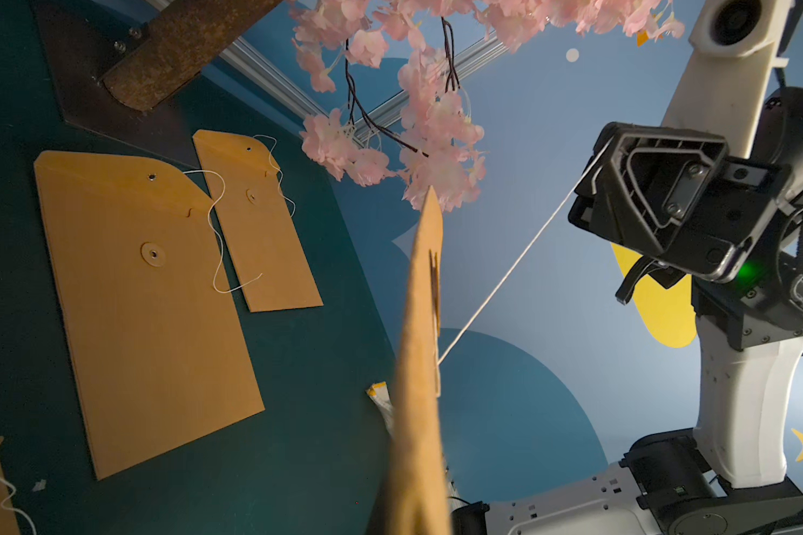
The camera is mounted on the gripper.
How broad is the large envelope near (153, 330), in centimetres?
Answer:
roughly 13 centimetres
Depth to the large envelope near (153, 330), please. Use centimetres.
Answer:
roughly 32 centimetres
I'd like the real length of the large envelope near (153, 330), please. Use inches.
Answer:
roughly 9 inches
